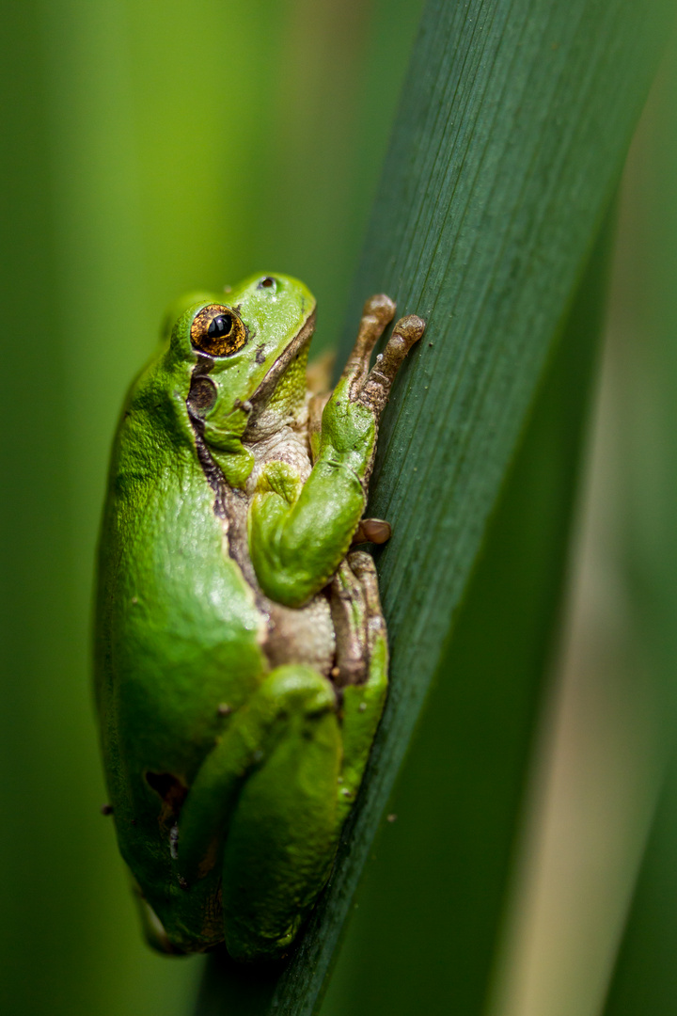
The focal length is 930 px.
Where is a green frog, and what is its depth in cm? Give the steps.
Position in the image: (243, 614)
Edge pixels: (212, 944), (263, 279)
Apparent size = sqrt((263 - 212)^2 + (944 - 279)^2) = 667 px
Real size: about 3.8 cm
Depth = focal length * real size / apparent size = 930 * 3.8 / 667 = 5.3 cm
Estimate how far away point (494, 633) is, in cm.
5.4
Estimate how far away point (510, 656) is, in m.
0.054
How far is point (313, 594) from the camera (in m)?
0.053
